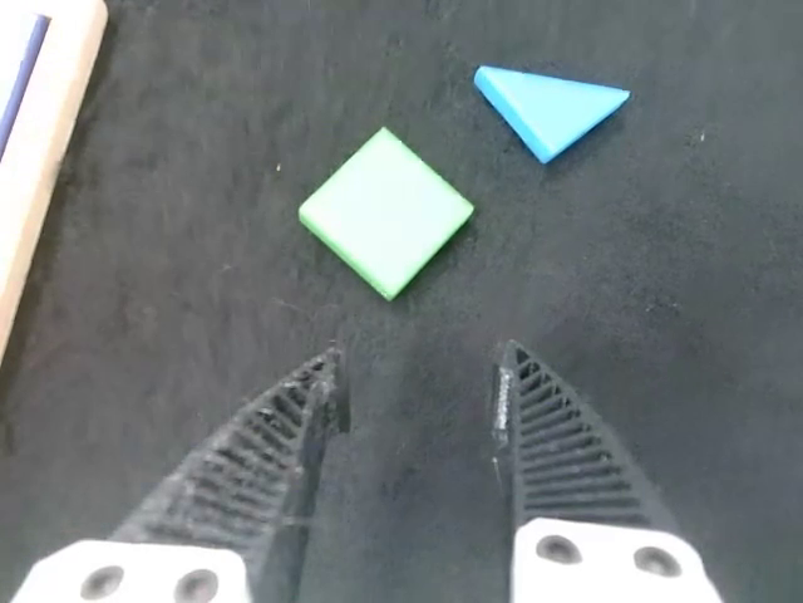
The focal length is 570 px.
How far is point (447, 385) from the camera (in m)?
0.160
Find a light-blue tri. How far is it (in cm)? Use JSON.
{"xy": [552, 103], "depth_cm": 17.1}
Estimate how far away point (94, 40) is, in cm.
16.4
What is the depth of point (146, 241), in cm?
15.7
